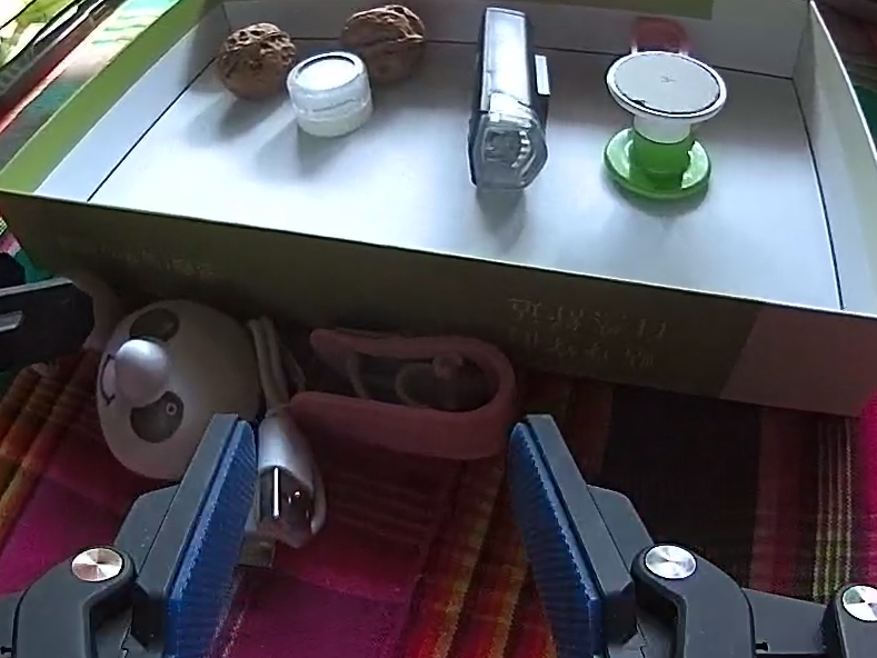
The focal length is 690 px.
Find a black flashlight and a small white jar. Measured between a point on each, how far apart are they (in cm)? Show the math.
Black flashlight: pixel (506, 99), depth ~ 18.4 cm
Small white jar: pixel (328, 93), depth ~ 21.9 cm
Gap across the image ~ 5.2 cm
Depth gap = 21.9 - 18.4 = 3.5 cm
Total distance = sqrt(gap across the image**2 + depth gap**2) = sqrt(5.2**2 + 3.5**2) = 6.3 cm
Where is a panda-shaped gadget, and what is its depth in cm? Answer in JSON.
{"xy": [159, 399], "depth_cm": 14.5}
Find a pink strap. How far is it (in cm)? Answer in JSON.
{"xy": [415, 394], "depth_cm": 14.5}
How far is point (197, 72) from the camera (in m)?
0.273
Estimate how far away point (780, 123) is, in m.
0.201
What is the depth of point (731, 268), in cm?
16.5
